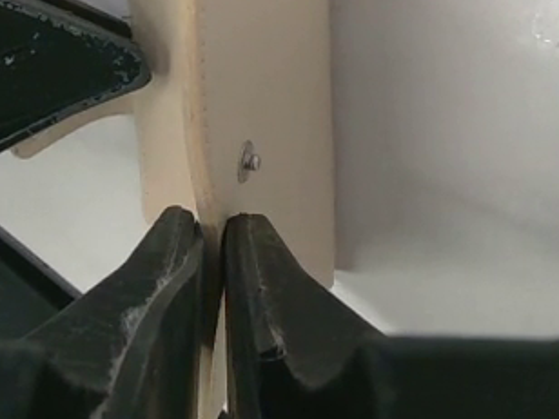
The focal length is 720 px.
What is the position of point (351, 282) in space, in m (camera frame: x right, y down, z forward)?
(0.021, 0.021, 0.215)

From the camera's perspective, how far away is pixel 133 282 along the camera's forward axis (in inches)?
3.92

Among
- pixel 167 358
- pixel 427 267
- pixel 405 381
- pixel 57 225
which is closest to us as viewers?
pixel 405 381

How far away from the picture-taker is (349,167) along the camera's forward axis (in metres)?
0.201

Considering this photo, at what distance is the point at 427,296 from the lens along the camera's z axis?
20.1cm

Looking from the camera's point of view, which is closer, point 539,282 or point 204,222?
point 204,222

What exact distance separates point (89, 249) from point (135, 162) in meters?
0.058

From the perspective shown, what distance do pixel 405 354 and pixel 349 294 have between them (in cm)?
17.4

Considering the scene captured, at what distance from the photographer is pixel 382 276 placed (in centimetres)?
20.8

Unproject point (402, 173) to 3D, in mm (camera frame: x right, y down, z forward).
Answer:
(32, -10, 191)

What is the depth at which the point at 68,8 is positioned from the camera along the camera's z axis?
198 mm

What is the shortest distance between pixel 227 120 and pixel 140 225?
13.7 centimetres

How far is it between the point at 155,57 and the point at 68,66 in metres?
0.029

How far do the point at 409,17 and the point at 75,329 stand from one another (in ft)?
0.404

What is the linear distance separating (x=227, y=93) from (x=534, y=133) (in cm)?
7.4

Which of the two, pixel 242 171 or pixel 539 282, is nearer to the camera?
pixel 242 171

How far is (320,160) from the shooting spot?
0.633ft

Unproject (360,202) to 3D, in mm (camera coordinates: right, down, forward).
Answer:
(22, -2, 203)

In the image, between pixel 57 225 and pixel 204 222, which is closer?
pixel 204 222

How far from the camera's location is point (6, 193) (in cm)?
33.0

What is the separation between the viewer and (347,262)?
213mm

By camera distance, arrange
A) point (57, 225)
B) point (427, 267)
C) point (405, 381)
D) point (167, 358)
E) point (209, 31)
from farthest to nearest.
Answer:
point (57, 225), point (427, 267), point (209, 31), point (167, 358), point (405, 381)

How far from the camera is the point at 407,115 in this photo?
184 mm
